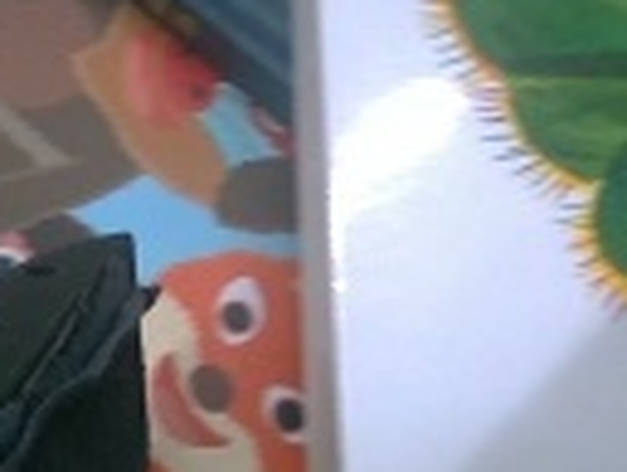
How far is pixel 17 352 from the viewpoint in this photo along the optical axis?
7.5 centimetres

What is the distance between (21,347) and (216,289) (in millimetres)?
50

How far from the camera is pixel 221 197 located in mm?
130

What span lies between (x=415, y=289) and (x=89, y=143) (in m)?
0.054

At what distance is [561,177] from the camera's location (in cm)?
10.0

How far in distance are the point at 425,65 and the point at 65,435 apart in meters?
0.051

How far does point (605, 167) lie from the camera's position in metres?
0.101

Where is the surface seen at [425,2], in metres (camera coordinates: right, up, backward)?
(0.012, 0.024, -0.109)

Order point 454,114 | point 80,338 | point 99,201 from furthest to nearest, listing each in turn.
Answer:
point 99,201, point 454,114, point 80,338

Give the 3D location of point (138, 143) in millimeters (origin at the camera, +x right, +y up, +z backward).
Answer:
(-21, 11, -132)

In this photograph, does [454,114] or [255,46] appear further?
[255,46]

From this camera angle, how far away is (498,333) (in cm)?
9.2

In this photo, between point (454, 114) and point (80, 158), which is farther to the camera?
point (80, 158)

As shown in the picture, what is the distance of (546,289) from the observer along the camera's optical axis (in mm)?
94

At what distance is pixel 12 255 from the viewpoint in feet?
0.401

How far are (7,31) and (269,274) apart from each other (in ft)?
0.149

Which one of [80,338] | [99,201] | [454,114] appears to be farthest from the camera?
[99,201]

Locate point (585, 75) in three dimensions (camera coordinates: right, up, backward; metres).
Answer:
(0.028, 0.016, -0.107)

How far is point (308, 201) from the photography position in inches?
3.97

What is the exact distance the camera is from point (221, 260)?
0.126m

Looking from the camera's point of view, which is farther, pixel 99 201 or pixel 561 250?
pixel 99 201
